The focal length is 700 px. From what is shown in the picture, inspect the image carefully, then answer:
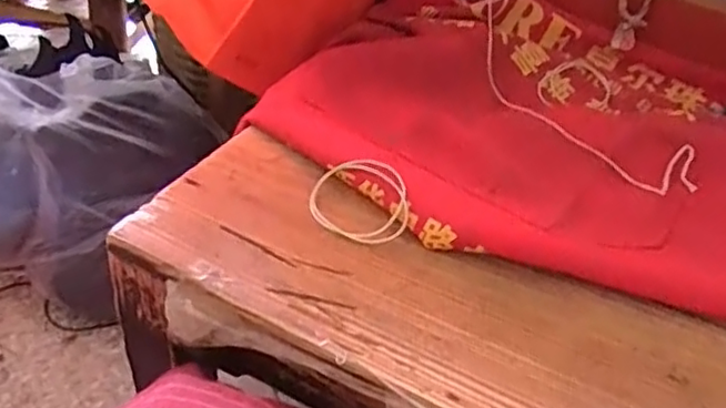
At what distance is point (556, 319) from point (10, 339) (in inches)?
28.77

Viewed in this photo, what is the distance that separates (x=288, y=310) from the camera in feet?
1.256

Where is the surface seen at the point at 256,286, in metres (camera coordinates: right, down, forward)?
(-0.060, 0.047, 0.393)

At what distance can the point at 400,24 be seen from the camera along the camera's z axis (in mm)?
578

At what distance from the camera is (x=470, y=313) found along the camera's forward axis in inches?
15.37

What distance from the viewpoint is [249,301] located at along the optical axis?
38.5 cm

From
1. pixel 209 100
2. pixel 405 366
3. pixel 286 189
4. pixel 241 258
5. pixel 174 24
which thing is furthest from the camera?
pixel 209 100

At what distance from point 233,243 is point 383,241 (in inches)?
3.54

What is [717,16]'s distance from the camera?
549mm

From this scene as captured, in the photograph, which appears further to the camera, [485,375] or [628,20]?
[628,20]

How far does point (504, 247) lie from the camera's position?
1.372 ft

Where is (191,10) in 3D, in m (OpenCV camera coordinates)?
(-0.137, -0.154, 0.555)

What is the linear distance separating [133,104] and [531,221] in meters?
0.539

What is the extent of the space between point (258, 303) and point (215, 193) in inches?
3.58

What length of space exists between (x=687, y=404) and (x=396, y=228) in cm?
18.4

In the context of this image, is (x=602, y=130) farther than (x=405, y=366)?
Yes

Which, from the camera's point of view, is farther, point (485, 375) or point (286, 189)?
point (286, 189)

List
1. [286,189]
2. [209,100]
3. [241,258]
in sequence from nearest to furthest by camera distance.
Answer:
[241,258]
[286,189]
[209,100]

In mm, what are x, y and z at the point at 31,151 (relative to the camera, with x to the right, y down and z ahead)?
(-365, -58, 767)

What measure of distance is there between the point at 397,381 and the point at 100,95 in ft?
1.899

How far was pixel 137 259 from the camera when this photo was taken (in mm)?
407

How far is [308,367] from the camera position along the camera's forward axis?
14.91 inches

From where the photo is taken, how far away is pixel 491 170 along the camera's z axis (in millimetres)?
475
